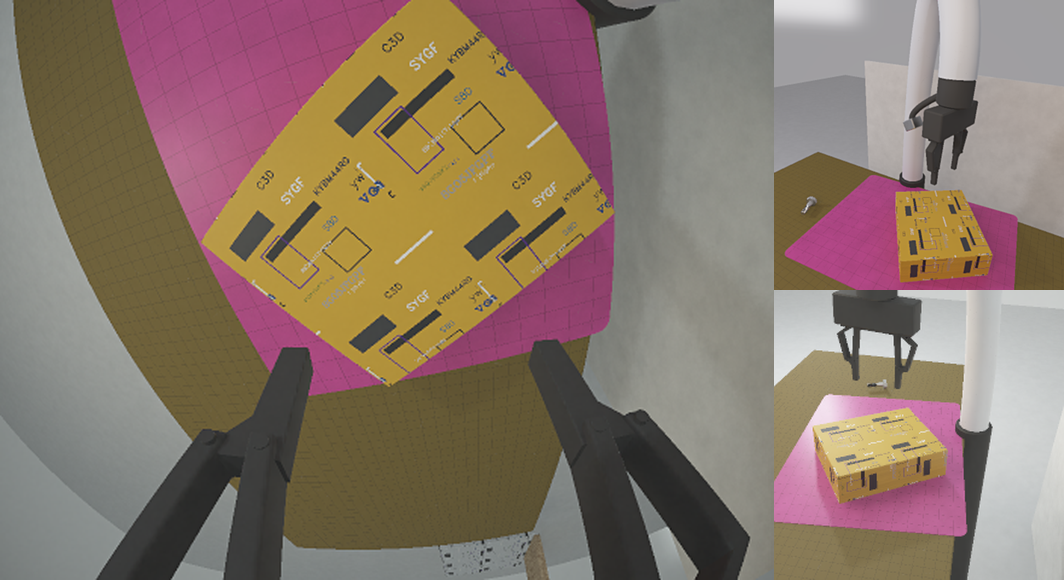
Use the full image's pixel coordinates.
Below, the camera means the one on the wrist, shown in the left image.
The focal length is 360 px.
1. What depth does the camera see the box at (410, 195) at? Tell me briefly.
The z-distance from the camera to the box at (410, 195) is 21.2 centimeters.
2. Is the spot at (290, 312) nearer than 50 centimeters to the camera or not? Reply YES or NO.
YES.
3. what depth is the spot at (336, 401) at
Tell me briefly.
Relative to the camera, the spot at (336, 401) sits at a depth of 39.9 centimeters.
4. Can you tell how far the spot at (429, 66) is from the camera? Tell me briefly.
The estimated depth of the spot at (429, 66) from the camera is 17.2 centimeters.
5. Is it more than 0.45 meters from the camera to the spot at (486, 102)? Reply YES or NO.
NO.
